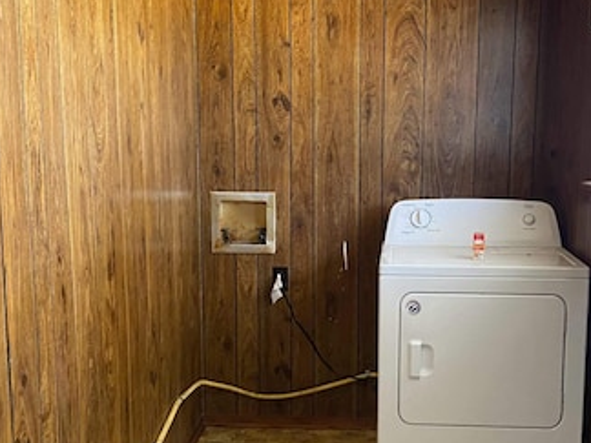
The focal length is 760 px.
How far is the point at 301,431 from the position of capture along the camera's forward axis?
329cm

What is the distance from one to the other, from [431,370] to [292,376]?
951mm

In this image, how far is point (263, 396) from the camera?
332 cm

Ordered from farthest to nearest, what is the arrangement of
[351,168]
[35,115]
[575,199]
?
1. [351,168]
2. [575,199]
3. [35,115]

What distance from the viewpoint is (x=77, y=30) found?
6.30ft

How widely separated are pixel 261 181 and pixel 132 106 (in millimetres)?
962

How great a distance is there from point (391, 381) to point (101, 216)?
1.11m

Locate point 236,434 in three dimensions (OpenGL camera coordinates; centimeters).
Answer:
(-25, -92, -327)

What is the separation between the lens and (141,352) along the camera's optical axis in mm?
2445

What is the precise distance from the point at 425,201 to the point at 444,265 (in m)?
0.56

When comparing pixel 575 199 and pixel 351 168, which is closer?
pixel 575 199

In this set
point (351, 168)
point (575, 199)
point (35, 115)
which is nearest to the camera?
point (35, 115)

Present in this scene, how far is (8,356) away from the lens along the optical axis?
60.9 inches

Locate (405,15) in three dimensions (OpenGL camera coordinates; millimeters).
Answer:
(449, 830, -3089)

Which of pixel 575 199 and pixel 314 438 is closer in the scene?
pixel 575 199

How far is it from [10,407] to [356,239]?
6.16 ft

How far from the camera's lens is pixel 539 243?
2858mm

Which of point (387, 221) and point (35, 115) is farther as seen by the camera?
point (387, 221)

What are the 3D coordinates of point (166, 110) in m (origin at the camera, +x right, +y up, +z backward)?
(-0.45, 0.39, -2.77)

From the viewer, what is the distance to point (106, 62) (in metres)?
2.13

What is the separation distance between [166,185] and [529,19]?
1588mm

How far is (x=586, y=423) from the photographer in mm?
2519

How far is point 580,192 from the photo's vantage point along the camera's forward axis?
8.57 ft
